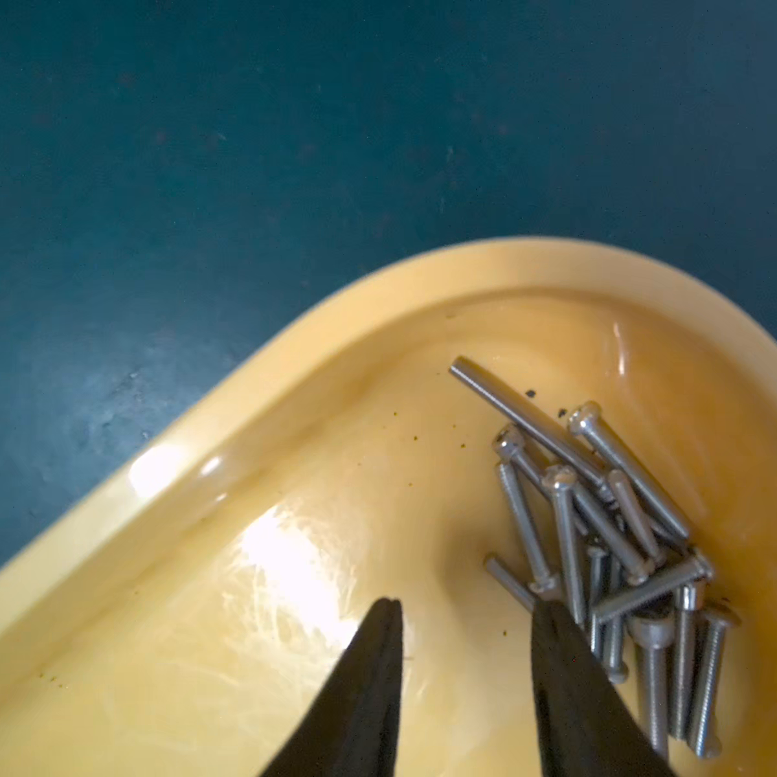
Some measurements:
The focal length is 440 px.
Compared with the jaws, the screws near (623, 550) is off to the right.
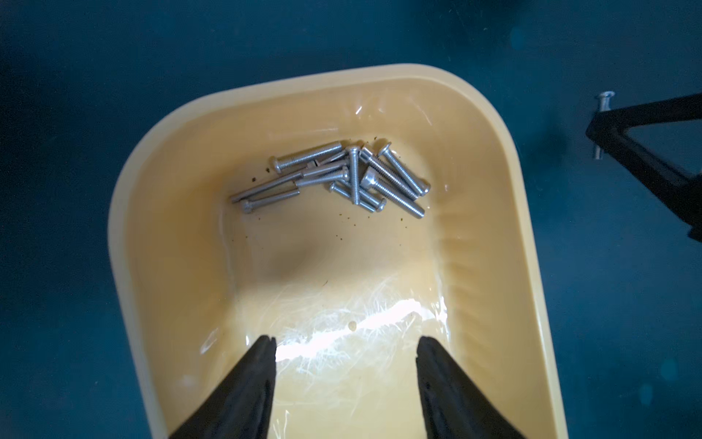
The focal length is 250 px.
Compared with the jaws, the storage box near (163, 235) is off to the left.
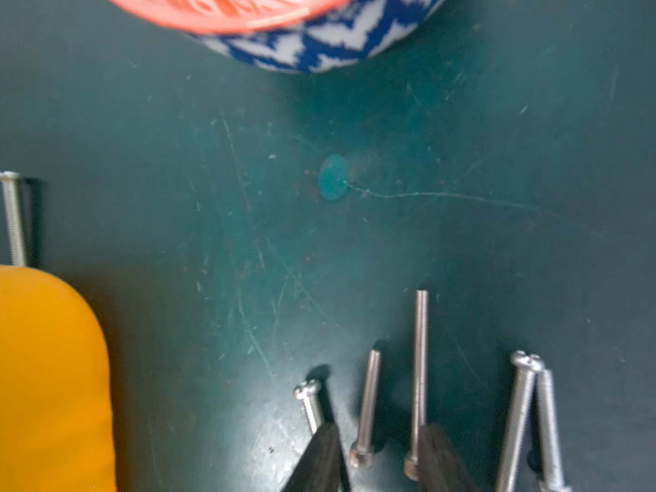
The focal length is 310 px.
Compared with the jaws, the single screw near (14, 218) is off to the left.
